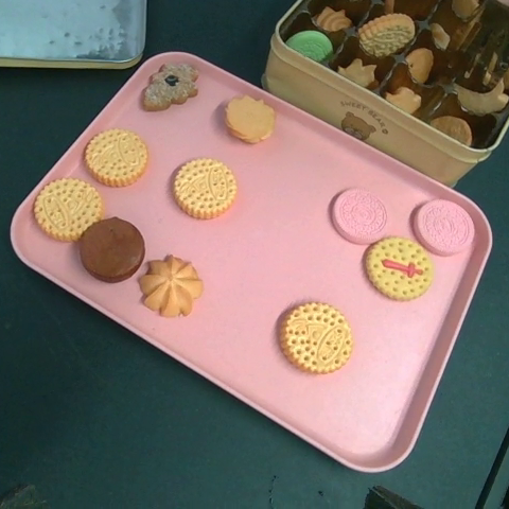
In a smallest-to-largest lineup, would putting the pink tray at pixel (x=275, y=260) before the orange cookie at pixel (x=249, y=113) be a mistake?
Options: yes | no
yes
Would a left-to-right scan of this photo reach the yellow cookie at pixel (x=68, y=207) before the orange cookie at pixel (x=249, y=113)?
Options: yes | no
yes
Wiping the photo from its left edge toward its right edge, which gets reached sooner, the orange cookie at pixel (x=249, y=113) or the yellow cookie at pixel (x=68, y=207)?
Options: the orange cookie | the yellow cookie
the yellow cookie
If this photo were flipped upside down, would the yellow cookie at pixel (x=68, y=207) appear above the orange cookie at pixel (x=249, y=113)?
Options: yes | no
yes
If a list named the orange cookie at pixel (x=249, y=113) as the bulky one and the pink tray at pixel (x=275, y=260) as the compact one, would the list contain an error?
Options: no | yes
yes
